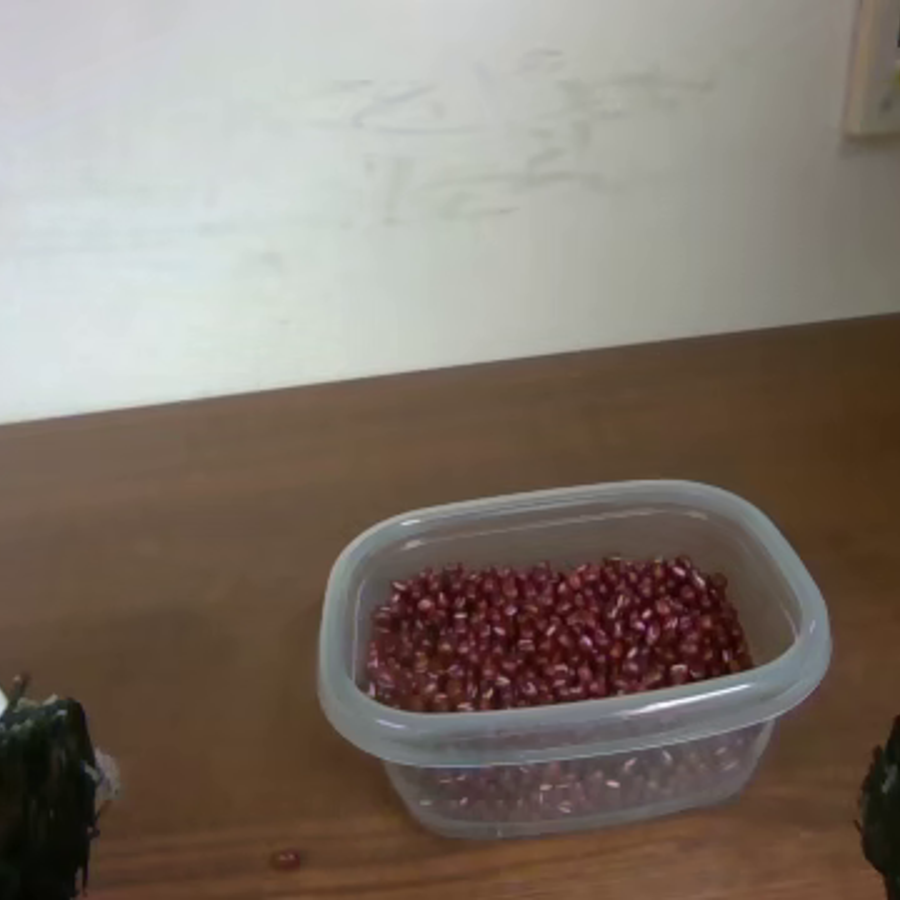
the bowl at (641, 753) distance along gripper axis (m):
0.112
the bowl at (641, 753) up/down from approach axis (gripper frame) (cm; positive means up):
-11.3
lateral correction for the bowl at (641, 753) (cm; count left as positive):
-4.4
